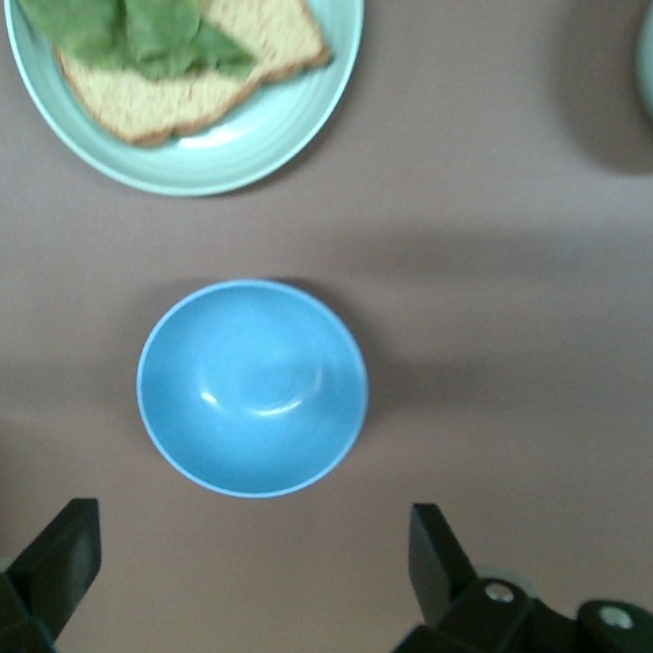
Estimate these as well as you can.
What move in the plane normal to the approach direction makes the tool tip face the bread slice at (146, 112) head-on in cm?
7.3 left / 17.7 up
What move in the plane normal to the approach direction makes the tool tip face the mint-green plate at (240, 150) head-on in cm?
2.0 left / 15.9 up
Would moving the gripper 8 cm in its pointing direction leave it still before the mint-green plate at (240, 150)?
yes
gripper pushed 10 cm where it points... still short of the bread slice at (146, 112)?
yes
